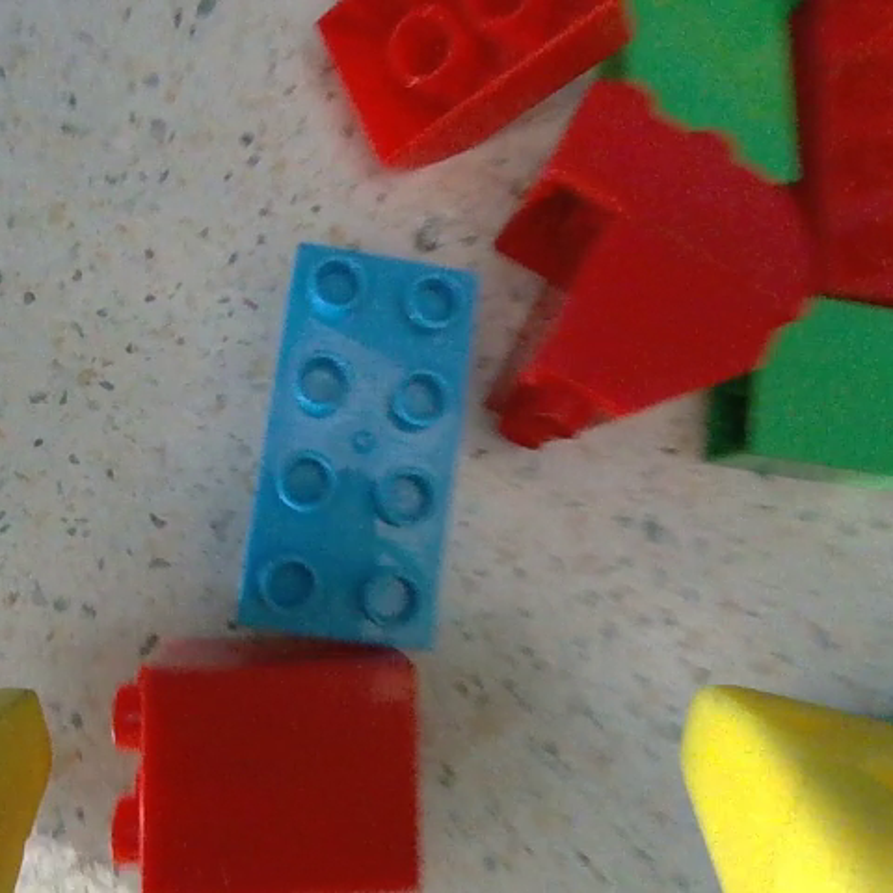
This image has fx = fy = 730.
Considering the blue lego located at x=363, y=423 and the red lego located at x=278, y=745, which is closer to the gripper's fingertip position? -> The red lego.
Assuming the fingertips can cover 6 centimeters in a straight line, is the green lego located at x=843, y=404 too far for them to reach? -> Yep.
